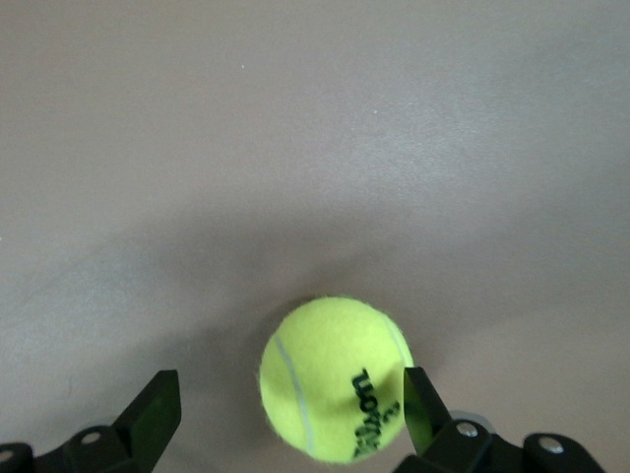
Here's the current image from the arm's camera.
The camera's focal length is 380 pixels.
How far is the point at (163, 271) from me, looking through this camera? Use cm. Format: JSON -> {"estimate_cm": 20.4}
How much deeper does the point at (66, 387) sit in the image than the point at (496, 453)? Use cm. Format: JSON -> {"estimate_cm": 11.2}
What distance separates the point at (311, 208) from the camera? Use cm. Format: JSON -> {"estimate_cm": 19.8}
